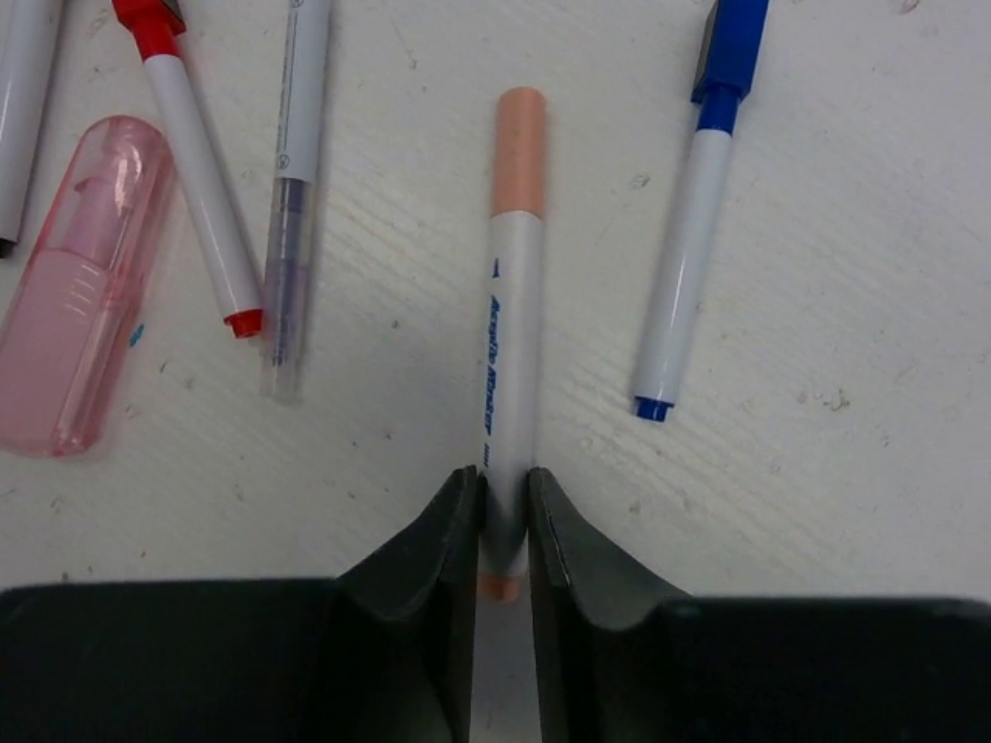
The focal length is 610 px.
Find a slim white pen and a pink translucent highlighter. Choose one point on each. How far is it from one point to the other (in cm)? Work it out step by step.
Slim white pen: at (510, 341), depth ≈ 14.7 cm
Pink translucent highlighter: at (72, 287), depth ≈ 14.4 cm
Difference across the image ≈ 10.6 cm
Depth difference = 14.7 − 14.4 = 0.3 cm
Straight-line distance = √(difference across the image² + depth difference²) = √(10.6² + 0.3²) = 10.6 cm
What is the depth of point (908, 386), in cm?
15.4
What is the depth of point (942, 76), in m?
0.154
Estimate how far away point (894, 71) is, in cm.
15.4
